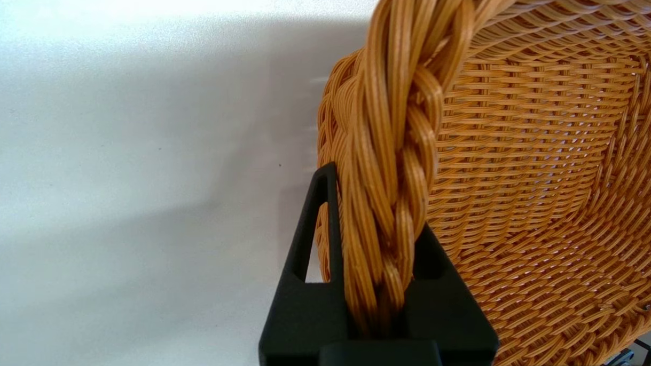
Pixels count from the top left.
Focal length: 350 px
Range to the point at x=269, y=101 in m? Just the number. 0.141
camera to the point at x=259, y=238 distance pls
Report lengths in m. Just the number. 0.159
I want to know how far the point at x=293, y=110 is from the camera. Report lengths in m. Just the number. 0.148
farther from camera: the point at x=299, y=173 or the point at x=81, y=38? point at x=299, y=173
